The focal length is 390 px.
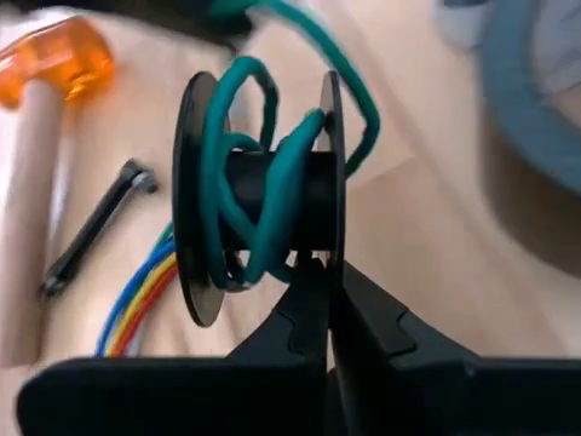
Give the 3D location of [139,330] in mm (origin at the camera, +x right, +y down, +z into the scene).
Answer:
(-86, 64, 222)

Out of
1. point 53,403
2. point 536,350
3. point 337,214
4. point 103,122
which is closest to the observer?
point 53,403

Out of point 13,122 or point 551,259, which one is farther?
point 13,122

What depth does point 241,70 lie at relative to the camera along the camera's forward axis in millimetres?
100

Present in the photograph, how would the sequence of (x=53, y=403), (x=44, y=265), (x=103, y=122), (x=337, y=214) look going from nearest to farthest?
(x=53, y=403), (x=337, y=214), (x=44, y=265), (x=103, y=122)

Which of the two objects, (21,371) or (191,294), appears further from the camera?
(21,371)

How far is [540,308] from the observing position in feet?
0.48

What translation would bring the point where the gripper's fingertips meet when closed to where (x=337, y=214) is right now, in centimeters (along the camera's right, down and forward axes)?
(0.1, -1.8, -1.9)

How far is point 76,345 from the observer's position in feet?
0.79

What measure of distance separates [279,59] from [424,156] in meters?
0.12

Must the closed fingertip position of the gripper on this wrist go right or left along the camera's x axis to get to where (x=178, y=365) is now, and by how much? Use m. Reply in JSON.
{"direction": "left", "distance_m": 0.020}

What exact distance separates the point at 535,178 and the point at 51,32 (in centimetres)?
33.0

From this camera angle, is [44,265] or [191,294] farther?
[44,265]

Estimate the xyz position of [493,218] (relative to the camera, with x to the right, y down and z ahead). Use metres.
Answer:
(0.084, 0.000, 0.163)

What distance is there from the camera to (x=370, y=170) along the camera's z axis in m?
0.19

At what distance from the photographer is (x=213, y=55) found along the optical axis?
0.27 m

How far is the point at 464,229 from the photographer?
0.17 metres

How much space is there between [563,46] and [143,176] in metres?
0.22

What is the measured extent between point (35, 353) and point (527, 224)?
0.28 m

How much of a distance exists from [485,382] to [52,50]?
348mm

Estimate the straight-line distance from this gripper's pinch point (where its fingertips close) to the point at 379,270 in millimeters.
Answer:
74

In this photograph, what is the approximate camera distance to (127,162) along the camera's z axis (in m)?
0.26

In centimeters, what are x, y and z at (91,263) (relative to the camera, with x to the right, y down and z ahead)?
(-13.2, 3.0, 25.7)

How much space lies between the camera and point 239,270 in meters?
0.11

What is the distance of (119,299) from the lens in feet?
0.71

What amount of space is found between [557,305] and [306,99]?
0.16 m

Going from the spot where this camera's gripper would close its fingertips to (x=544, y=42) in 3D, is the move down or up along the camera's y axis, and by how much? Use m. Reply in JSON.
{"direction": "up", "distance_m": 0.067}
